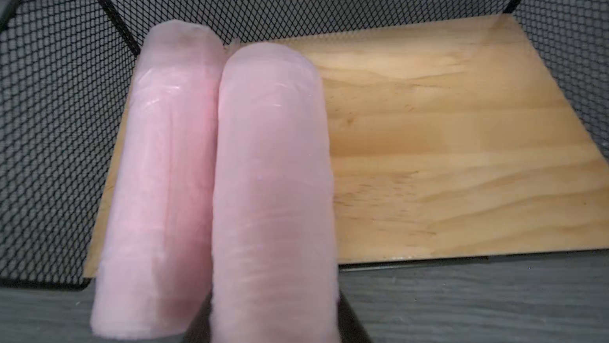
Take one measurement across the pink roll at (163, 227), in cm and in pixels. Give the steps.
Physical span ≈ 13.3 cm
Endpoints: (143, 338), (200, 25)
Span in pixels = √((200 - 143)² + (338 - 25)²) = 318 px
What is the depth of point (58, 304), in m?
0.15
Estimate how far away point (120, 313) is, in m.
0.09
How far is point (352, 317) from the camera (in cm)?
7.6
